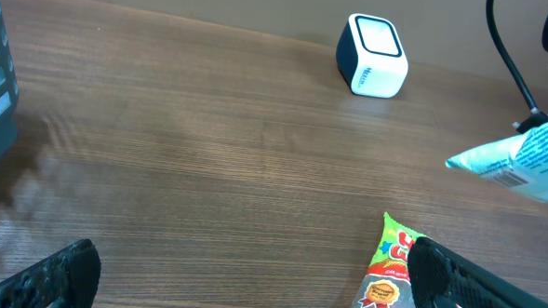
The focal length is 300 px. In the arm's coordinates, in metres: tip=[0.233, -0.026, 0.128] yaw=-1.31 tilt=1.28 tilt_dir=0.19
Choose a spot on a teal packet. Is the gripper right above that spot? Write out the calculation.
Teal packet: pixel (512, 161)
Going straight down, the gripper lands: below the image
Gap right in the image ≈ 0.156 m
Gap up in the image ≈ 0.076 m
Image right, in the arm's axes = (cos(yaw), sin(yaw)) = (cos(-1.31), sin(-1.31)) = (0.258, -0.966)
Image up, in the arm's axes = (-sin(yaw), cos(yaw)) = (0.966, 0.258)
Move = gap right × image right + gap up × image up = 0.156 × (0.258, -0.966) + 0.076 × (0.966, 0.258) = (0.114, -0.131) m
Goal = tip + move = (0.233, -0.026) + (0.114, -0.131) = (0.347, -0.157) m
Distance to move = √(0.114² + (-0.131)²) = 0.174 m
Lined up (within 0.02 m)? 0.174 ≥ 0.02, so no
